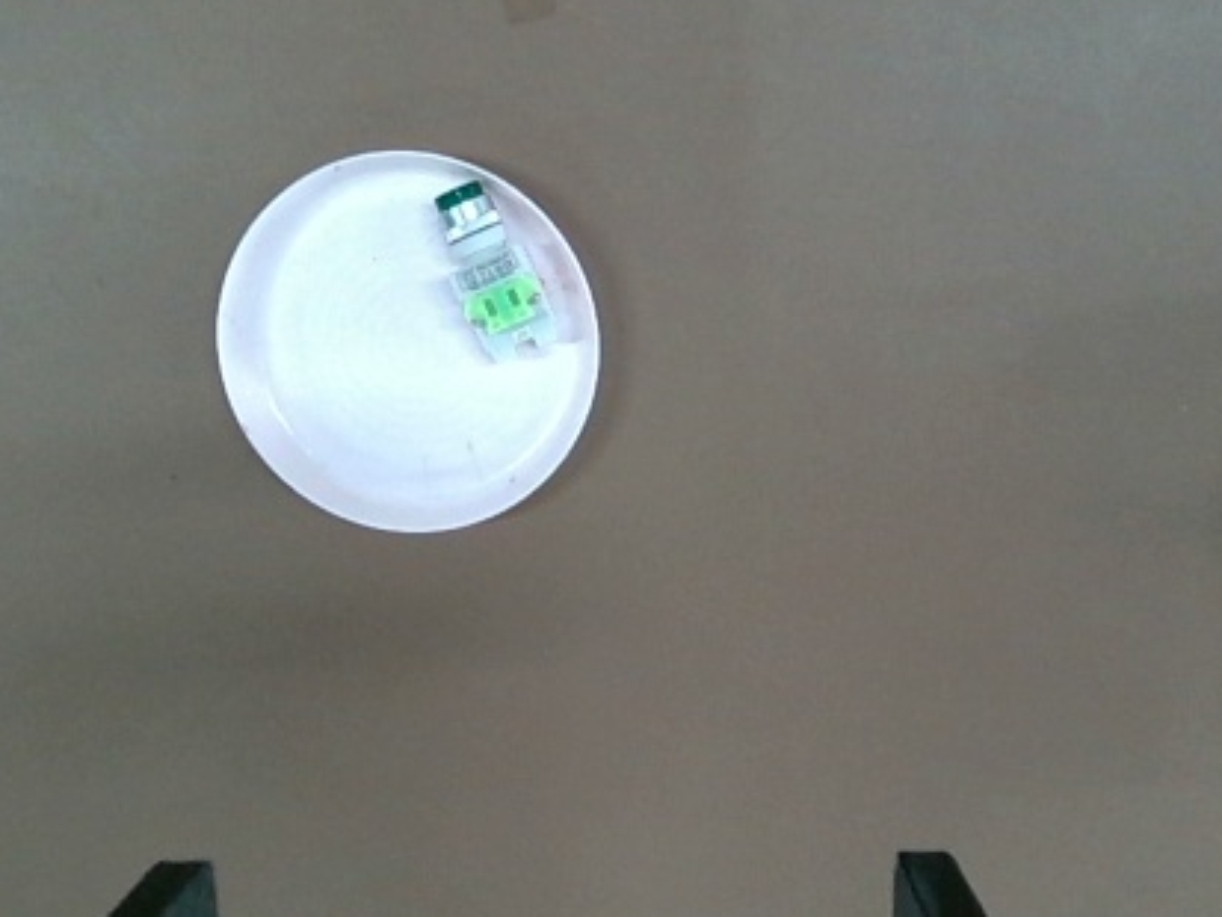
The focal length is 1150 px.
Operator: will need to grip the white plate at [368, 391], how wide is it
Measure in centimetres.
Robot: About 18.6 centimeters.
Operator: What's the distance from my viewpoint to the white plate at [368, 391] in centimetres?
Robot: About 57.1 centimeters.
